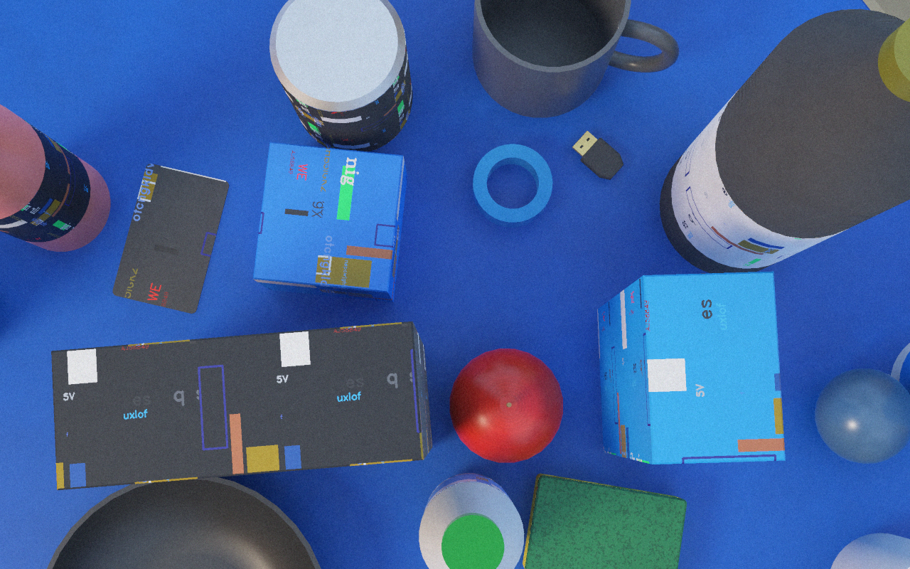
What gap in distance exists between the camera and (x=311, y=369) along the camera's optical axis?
0.511 metres

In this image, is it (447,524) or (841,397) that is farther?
(841,397)

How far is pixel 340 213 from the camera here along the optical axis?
65.9 centimetres

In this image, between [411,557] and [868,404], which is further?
[411,557]

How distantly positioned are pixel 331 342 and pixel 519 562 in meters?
0.250

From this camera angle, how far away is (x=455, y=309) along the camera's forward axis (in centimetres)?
71.2

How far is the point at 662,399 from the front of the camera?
52.9cm

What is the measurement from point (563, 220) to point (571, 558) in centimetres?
20.6

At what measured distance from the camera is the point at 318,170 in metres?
0.662

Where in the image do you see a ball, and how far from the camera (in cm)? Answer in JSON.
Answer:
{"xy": [864, 415], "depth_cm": 65.0}

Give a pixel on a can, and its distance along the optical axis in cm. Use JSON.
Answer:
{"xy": [344, 70], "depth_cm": 61.6}

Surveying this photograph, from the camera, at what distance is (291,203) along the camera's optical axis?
65.9 cm

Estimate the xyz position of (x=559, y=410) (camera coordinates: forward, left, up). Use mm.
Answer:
(661, -61, -72)

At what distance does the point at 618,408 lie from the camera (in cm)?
63.2

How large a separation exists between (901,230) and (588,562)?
0.285 meters

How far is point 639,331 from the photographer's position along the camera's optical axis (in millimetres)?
552

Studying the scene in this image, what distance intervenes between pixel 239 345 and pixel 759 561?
0.363 metres

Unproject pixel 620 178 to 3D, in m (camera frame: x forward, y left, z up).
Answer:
(0.721, -0.104, 0.066)

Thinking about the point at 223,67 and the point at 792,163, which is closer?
the point at 792,163
